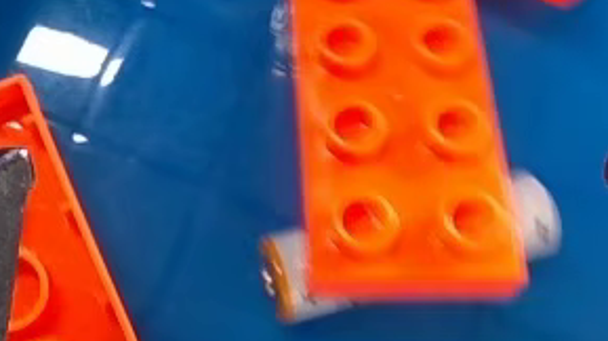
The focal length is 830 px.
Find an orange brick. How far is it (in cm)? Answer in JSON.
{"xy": [407, 190], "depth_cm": 12.8}
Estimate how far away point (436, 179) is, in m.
0.13
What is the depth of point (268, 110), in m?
0.16
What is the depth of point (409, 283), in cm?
12.3
